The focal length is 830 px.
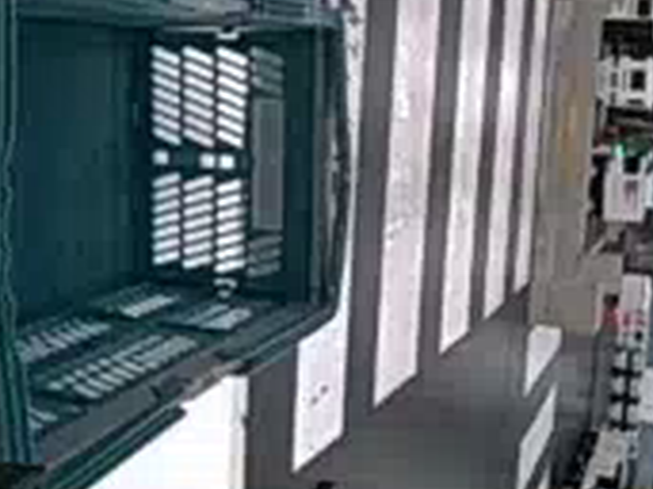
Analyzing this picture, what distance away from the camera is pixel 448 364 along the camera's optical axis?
449.6cm

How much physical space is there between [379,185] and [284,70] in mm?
2669

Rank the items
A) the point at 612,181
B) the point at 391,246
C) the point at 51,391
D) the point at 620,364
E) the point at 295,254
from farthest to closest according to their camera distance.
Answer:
the point at 620,364 → the point at 612,181 → the point at 391,246 → the point at 295,254 → the point at 51,391

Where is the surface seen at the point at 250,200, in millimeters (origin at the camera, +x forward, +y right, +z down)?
(579, -52, -31)

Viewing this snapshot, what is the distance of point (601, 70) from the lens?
28.389ft

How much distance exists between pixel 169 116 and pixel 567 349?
9.058 m

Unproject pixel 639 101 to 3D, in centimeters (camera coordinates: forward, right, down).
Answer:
(874.5, 339.0, -155.3)

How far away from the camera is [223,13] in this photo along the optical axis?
0.410 m

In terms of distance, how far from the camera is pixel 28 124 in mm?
507

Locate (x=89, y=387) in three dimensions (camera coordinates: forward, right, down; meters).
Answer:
(0.423, -0.118, 0.071)

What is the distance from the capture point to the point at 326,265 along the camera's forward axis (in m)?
0.564

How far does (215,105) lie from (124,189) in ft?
0.300

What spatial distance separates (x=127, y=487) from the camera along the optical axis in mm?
636

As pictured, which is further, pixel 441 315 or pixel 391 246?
pixel 441 315

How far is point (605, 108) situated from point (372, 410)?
689.7 centimetres

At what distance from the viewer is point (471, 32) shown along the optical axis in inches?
163.05

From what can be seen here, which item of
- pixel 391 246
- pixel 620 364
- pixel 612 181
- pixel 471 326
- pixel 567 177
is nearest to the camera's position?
pixel 391 246

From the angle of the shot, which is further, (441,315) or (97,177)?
(441,315)

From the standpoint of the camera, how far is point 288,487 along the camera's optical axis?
2.733 meters

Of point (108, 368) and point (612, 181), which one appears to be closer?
point (108, 368)

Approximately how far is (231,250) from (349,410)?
2.685 metres

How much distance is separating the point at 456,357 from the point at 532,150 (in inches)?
81.92

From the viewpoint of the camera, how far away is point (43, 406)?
0.407 m
